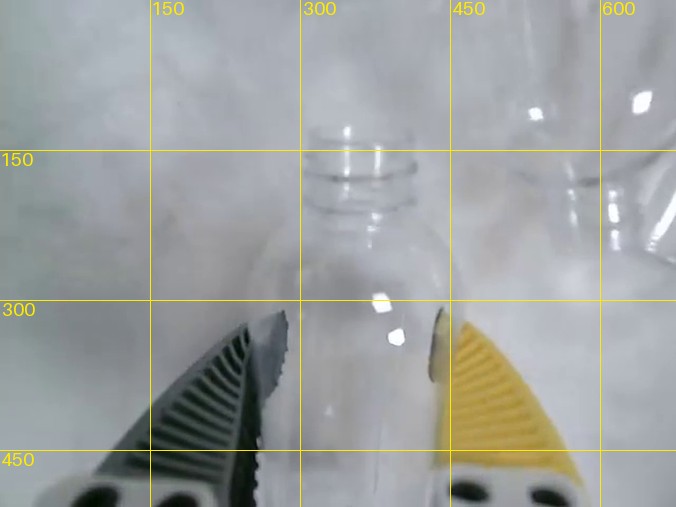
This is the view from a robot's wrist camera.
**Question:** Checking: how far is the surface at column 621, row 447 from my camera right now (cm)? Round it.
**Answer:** Around 16cm

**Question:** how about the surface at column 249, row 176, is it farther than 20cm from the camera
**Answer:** No

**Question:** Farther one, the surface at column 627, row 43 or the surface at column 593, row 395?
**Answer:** The surface at column 593, row 395

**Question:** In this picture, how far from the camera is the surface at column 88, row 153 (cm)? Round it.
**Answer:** Around 13cm

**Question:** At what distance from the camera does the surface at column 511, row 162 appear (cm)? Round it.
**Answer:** Around 13cm

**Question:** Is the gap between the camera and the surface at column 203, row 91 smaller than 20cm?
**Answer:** Yes

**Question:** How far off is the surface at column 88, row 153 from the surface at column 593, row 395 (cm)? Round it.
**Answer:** Around 17cm

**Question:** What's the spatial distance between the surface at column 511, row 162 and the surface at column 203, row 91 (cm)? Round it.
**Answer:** Around 9cm

